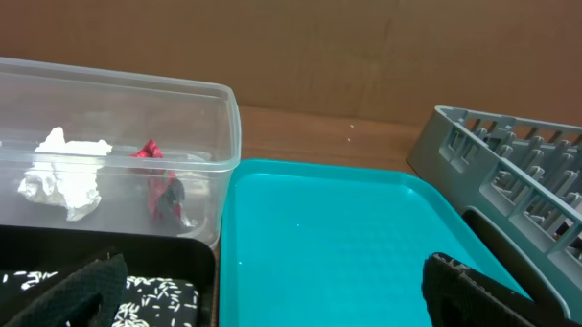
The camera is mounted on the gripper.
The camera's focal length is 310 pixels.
Where does the white tissue sit, left or right, with respect to the gripper? -> Left.
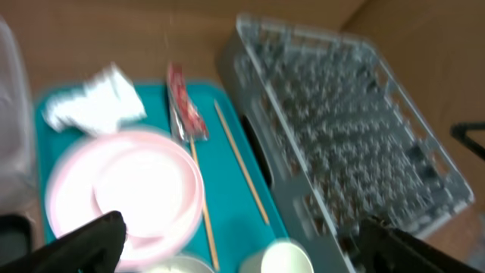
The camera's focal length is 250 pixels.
Where does the white tissue at x=93, y=108 sit, left or right, with respect to the gripper? -> Left.
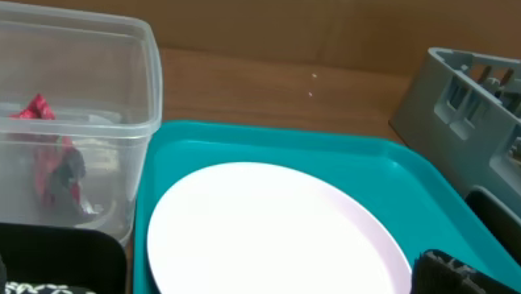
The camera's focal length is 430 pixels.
Where does the large teal serving tray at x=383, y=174 sit, left or right, with respect to the gripper? -> Right.
